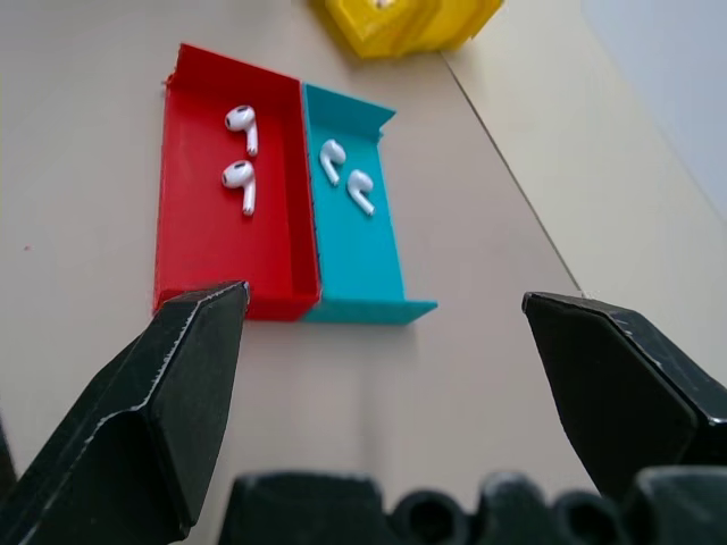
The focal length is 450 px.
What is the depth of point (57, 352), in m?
0.188
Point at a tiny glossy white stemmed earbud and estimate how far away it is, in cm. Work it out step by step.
Pixel: (359, 181)
Endpoints: (359, 170), (361, 208)
Apparent size = √((361 − 359)² + (208 − 170)²) = 38 px
Actual size ≈ 2.5 cm
Depth = focal length × actual size ÷ apparent size = 450 × 2.5 ÷ 38 = 29.6 cm
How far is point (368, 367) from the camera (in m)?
0.252
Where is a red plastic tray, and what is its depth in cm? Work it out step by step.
Pixel: (208, 243)
Endpoints: (161, 178), (309, 187)
Apparent size = √((309 − 161)² + (187 − 178)²) = 148 px
Actual size ≈ 8.0 cm
Depth = focal length × actual size ÷ apparent size = 450 × 8.0 ÷ 148 = 24.3 cm
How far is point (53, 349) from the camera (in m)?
0.188
